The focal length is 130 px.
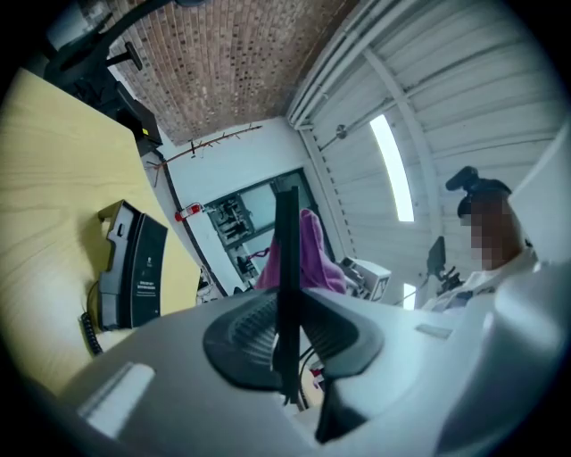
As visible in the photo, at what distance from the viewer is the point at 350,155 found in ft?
5.881

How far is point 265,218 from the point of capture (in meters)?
2.543

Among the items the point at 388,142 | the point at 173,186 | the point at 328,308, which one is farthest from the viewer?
the point at 173,186

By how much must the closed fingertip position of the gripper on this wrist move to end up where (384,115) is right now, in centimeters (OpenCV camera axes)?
(87.8, -105.3, 74.7)

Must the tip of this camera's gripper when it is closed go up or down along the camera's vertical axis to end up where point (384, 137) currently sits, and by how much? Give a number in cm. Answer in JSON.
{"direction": "up", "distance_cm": 88.7}

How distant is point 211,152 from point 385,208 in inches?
111.89

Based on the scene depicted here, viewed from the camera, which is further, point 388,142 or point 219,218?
point 219,218

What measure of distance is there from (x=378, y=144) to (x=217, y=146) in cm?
232.0

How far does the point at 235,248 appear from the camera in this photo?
2379mm

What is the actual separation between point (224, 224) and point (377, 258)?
9.299 feet

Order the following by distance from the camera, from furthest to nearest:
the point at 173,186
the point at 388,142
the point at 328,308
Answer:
the point at 173,186, the point at 388,142, the point at 328,308

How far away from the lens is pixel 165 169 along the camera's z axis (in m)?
1.708

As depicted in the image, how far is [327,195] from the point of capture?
247.5 cm

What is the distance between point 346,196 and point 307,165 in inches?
38.78

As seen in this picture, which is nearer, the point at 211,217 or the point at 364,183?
the point at 364,183

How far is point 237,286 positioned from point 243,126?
2932 mm

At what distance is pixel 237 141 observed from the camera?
6.705 feet

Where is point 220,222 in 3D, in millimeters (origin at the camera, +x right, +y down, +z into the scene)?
(-1171, -51, 2270)

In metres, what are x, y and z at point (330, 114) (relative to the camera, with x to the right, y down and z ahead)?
(0.679, -1.709, 1.679)

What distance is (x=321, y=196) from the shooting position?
2.604m

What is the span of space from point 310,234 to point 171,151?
8.948 ft

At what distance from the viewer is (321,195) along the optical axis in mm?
2590

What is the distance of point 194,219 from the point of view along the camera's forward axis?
2.016 meters

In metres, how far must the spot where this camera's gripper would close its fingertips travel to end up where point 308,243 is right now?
0.056

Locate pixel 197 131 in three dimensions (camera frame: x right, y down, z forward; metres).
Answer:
(-1.366, -1.449, 1.608)

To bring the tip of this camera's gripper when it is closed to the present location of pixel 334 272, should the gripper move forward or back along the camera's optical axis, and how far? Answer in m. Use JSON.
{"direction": "forward", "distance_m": 0.044}

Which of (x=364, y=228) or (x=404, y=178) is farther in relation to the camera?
(x=364, y=228)
